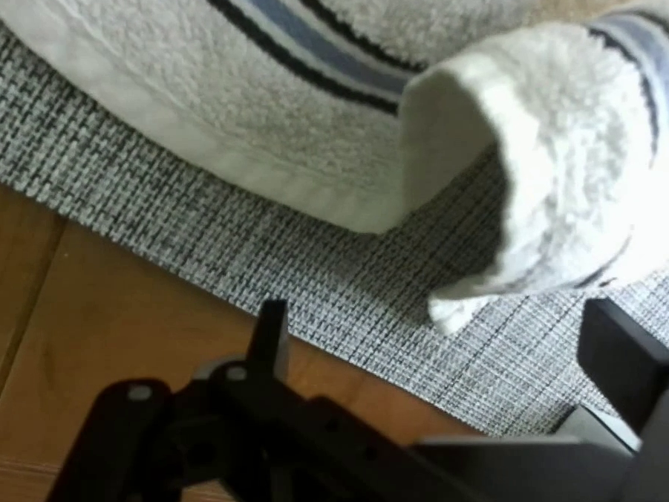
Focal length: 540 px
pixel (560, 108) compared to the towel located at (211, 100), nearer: pixel (560, 108)
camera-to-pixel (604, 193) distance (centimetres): 11.3
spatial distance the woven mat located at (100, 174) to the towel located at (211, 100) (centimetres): 3.5
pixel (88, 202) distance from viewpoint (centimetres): 14.4
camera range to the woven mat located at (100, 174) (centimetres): 14.3
